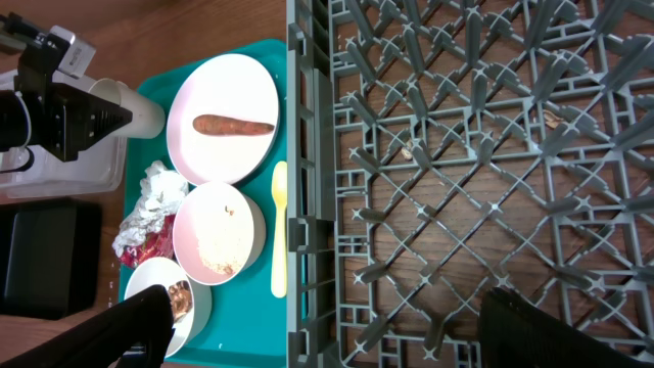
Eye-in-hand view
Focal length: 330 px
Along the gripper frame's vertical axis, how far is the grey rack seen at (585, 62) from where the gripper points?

4.7 centimetres up

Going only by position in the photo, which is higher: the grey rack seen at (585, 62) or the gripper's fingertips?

The grey rack seen at (585, 62)

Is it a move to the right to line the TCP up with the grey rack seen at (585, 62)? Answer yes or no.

Yes

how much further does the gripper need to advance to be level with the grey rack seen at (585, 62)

23.2 centimetres

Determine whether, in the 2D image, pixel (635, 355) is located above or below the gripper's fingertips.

Below

